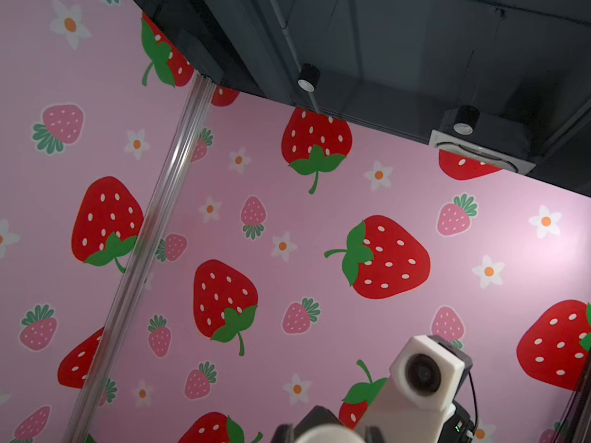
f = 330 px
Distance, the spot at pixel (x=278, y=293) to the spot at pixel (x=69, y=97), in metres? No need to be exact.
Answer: ~0.50 m
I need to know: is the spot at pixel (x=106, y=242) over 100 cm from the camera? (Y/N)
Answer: N
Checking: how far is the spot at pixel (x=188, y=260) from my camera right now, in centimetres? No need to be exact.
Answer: I'd estimate 82 cm.
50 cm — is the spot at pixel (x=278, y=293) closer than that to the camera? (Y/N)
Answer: N
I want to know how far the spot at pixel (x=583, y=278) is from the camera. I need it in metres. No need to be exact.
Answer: It's roughly 0.55 m from the lens.
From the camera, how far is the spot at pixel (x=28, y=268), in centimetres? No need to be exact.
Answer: The camera is 66 cm from the spot at pixel (x=28, y=268).
